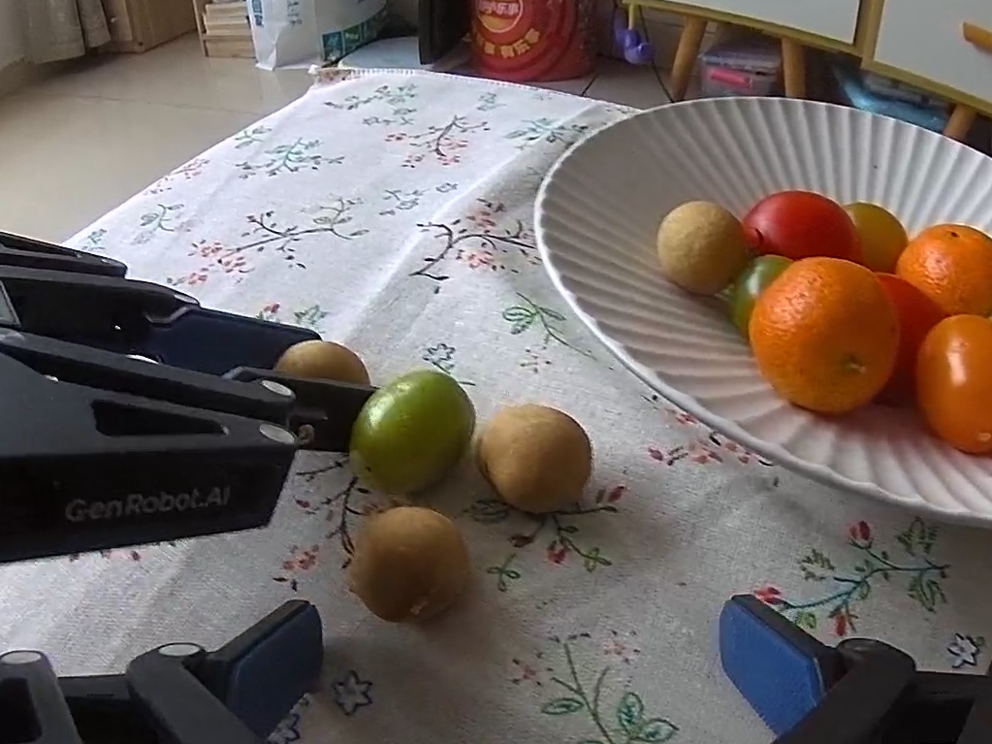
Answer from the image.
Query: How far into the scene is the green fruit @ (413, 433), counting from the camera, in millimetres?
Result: 168 mm
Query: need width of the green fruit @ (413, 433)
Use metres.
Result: 0.032 m
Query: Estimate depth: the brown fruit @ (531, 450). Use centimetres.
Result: 16.3 cm
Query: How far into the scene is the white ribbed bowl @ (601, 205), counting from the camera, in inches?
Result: 8.2 in
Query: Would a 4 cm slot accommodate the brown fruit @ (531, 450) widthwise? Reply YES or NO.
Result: YES
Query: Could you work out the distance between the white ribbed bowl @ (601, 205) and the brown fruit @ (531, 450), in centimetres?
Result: 9.0 cm
